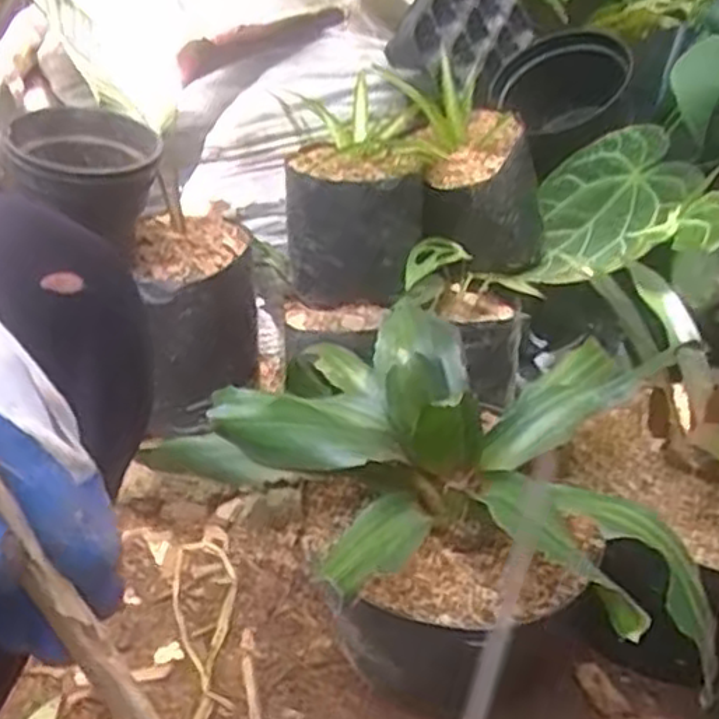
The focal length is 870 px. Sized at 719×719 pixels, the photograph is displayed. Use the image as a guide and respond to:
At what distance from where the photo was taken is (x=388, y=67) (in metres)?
0.836

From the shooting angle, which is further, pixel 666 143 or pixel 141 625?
pixel 666 143

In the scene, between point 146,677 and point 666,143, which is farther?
point 666,143

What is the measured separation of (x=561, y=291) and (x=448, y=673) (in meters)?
0.371

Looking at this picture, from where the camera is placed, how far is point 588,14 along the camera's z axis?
1088 mm

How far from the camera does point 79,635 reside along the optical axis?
8.19 inches

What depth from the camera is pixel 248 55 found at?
0.772m

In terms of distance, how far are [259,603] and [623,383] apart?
35.2 centimetres

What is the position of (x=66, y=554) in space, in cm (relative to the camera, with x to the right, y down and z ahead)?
(-6.7, 4.4, 19.6)

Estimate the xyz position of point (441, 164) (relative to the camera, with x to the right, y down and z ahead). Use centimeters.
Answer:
(7.3, -17.4, 76.8)

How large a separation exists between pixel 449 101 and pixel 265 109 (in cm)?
17.4

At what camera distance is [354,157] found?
2.506 feet

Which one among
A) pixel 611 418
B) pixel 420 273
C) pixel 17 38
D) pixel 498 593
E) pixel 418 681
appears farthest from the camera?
pixel 17 38

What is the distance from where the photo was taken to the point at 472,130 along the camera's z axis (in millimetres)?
789

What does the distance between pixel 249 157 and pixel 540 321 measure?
32.4 centimetres

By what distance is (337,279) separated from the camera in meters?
0.784

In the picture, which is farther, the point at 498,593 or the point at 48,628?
the point at 498,593

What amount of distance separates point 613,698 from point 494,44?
65.6 cm

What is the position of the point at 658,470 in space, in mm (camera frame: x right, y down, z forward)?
(224, 83, 665)

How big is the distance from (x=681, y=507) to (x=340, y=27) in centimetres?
54.3

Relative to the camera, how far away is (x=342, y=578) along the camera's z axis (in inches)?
19.44

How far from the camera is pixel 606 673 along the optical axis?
708mm

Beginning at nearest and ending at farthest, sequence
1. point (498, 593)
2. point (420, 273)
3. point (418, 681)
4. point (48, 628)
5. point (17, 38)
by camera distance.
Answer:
1. point (48, 628)
2. point (498, 593)
3. point (418, 681)
4. point (420, 273)
5. point (17, 38)
